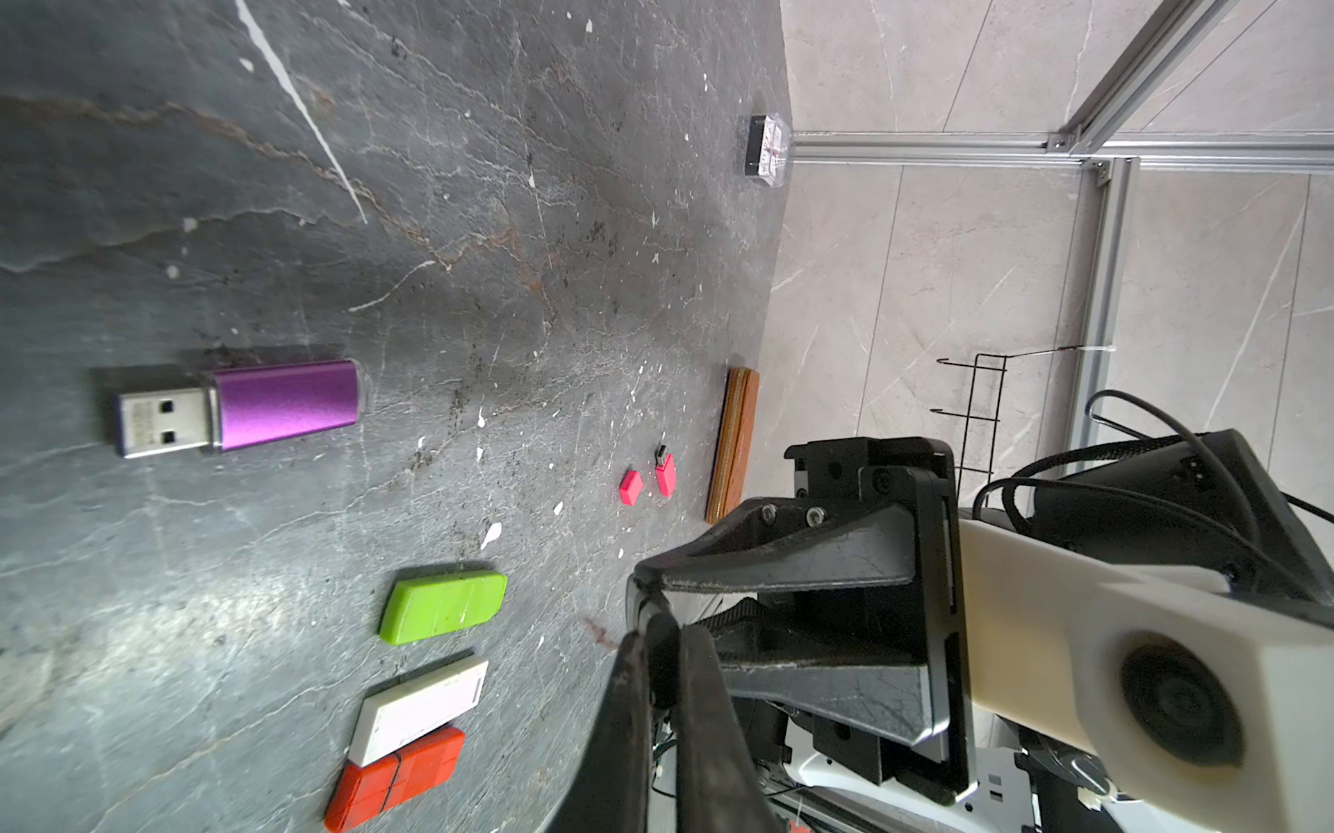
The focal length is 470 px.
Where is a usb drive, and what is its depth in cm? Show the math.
Position in the image: (252, 406)
Edges: (235, 369), (243, 446)
Size in pixels = sqrt((243 - 235)^2 + (446 - 369)^2) = 77 px
True size ≈ 1.6 cm
Depth = focal length * true size / size in pixels = 470 * 1.6 / 77 = 9.8 cm
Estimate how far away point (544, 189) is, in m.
0.200
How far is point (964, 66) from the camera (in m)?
0.622
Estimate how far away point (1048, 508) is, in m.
0.178
